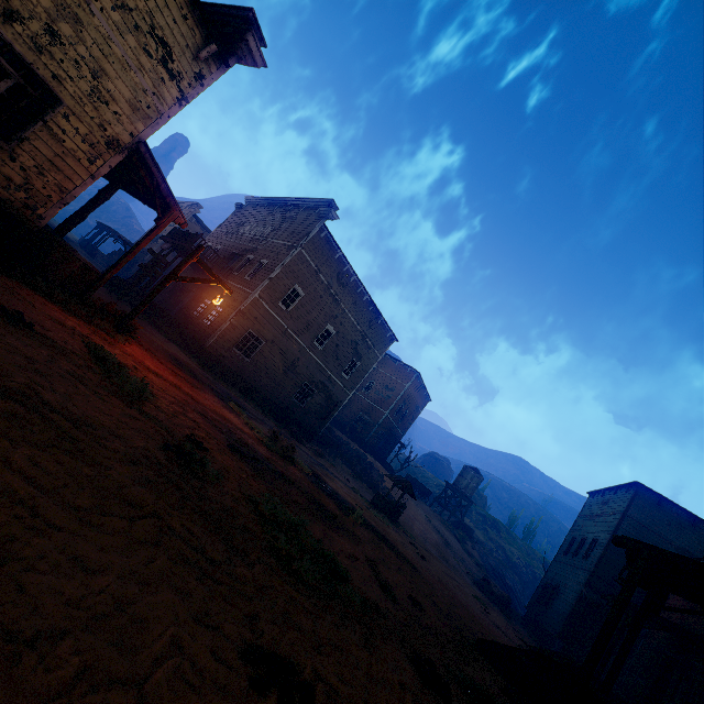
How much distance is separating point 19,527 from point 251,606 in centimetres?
194

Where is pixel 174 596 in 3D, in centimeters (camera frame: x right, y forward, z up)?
(-129, 256, -178)

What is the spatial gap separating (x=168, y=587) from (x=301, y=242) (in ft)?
67.6

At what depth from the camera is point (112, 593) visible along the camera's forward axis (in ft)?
7.17

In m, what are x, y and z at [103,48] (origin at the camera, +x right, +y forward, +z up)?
(-5.19, 7.36, 6.34)

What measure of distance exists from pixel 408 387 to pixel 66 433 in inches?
1538

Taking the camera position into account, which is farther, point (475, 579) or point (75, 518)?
point (475, 579)

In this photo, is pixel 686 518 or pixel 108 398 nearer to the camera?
pixel 108 398

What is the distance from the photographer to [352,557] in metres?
6.93

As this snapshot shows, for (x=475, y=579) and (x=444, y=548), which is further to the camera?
(x=444, y=548)

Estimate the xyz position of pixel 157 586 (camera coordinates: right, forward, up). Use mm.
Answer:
(-1414, 2564, -1711)

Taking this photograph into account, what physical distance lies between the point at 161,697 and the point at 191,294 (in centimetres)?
3331

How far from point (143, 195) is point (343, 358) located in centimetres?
1758

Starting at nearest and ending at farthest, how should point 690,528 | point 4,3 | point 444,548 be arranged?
point 4,3
point 690,528
point 444,548

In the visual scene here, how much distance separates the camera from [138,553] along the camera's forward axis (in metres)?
2.72

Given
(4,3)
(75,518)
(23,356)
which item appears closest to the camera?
(75,518)

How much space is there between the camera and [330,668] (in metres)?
3.15

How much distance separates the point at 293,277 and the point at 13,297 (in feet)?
53.3

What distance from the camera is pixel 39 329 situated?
550cm

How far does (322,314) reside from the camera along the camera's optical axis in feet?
79.1

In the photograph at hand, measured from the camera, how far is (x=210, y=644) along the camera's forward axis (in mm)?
2395

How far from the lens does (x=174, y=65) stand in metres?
8.41

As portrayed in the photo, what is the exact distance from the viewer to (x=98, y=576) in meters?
2.25
